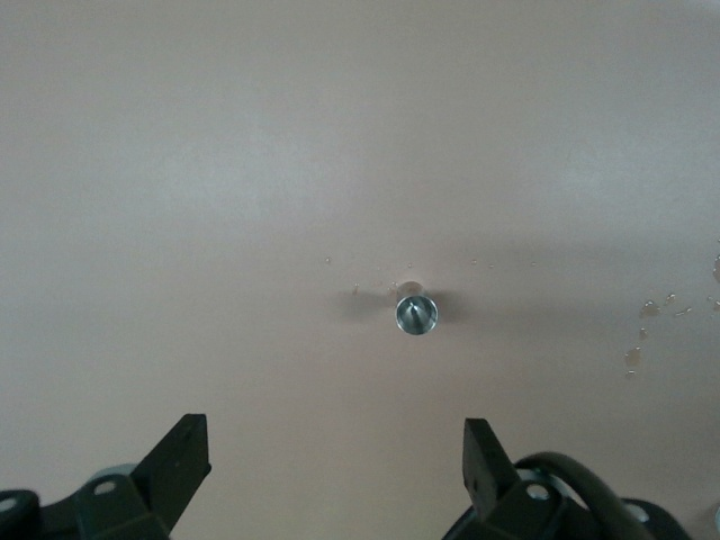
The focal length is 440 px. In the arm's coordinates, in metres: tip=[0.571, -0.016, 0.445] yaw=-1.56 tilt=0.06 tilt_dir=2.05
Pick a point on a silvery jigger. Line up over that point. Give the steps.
Silvery jigger: pixel (414, 313)
Spot straight below the gripper: (373, 282)
Error right in the image ≈ 0.051 m
Error up in the image ≈ -0.024 m
Image right, in the arm's axes = (cos(yaw), sin(yaw)) = (cos(-1.56), sin(-1.56)) = (0.011, -1.000)
Image up, in the arm's axes = (-sin(yaw), cos(yaw)) = (1.000, 0.011)
Move = error right × image right + error up × image up = 0.051 × (0.011, -1.000) + (-0.024) × (1.000, 0.011) = (-0.023, -0.051) m
New position = tip + move = (0.571, -0.016) + (-0.023, -0.051) = (0.548, -0.067) m
Distance to move = √((-0.023)² + (-0.051)²) = 0.056 m
Already lined up (within 0.02 m)? 0.056 ≥ 0.02, so no
